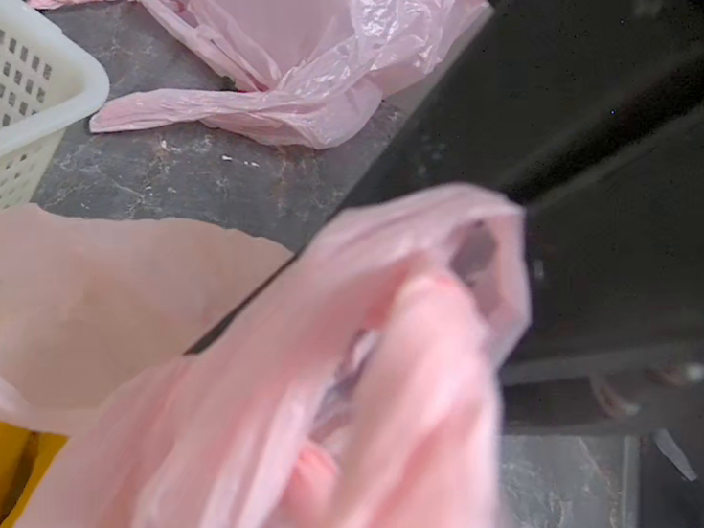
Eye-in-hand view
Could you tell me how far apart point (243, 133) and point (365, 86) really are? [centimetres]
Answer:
Close to 11.1 cm.
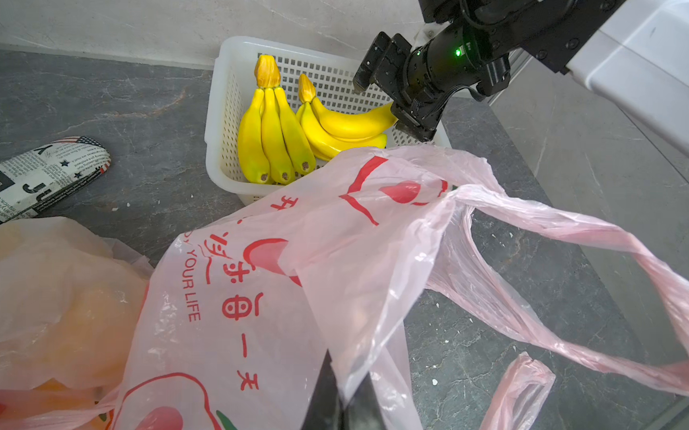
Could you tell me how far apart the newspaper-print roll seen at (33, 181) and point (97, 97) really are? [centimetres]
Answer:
Close to 17.4 cm.
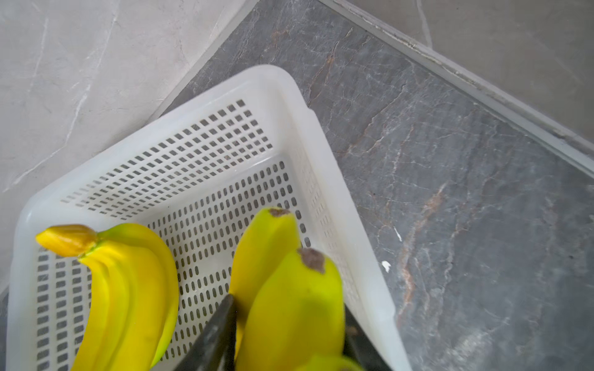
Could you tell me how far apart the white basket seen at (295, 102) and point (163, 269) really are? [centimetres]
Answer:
Close to 21.1 cm.
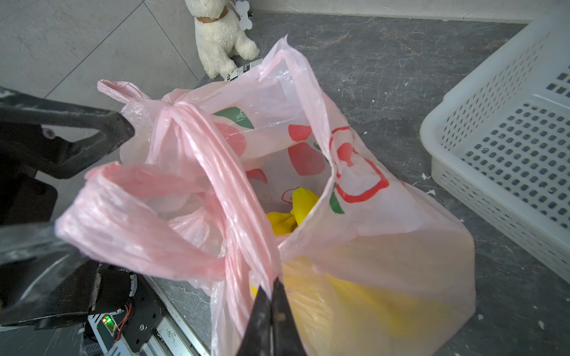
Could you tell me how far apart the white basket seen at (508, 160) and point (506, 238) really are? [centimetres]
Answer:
Close to 10.2 cm.
